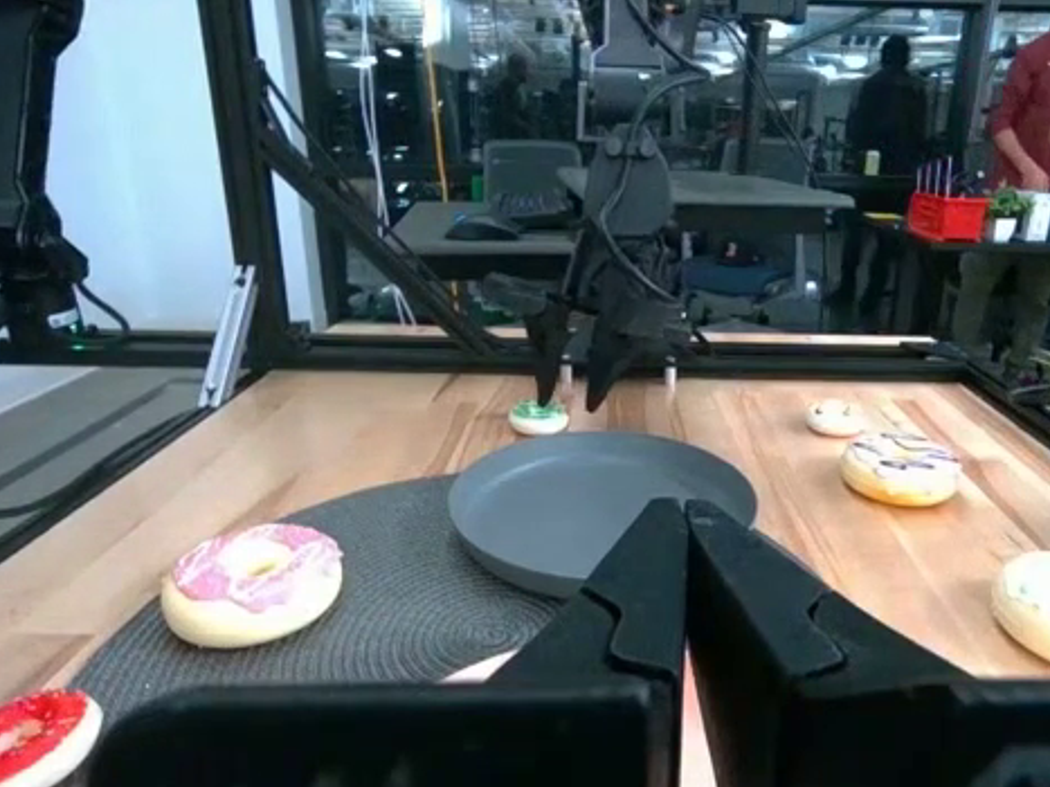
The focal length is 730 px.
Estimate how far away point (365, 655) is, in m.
0.350
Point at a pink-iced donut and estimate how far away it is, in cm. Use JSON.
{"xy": [255, 583], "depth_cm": 35.8}
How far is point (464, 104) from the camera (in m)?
3.264
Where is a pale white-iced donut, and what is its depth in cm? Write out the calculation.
Pixel: (900, 468)
Edge pixels: (842, 459), (957, 478)
Size in the image = sqrt((957 - 842)^2 + (478 - 459)^2) = 117 px
Actual size ≈ 7.8 cm
Distance from the camera = focal length * actual size / size in the image = 730 * 7.8 / 117 = 48.7 cm
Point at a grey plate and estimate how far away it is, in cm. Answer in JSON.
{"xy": [549, 498], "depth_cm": 49.4}
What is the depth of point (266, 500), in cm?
49.3
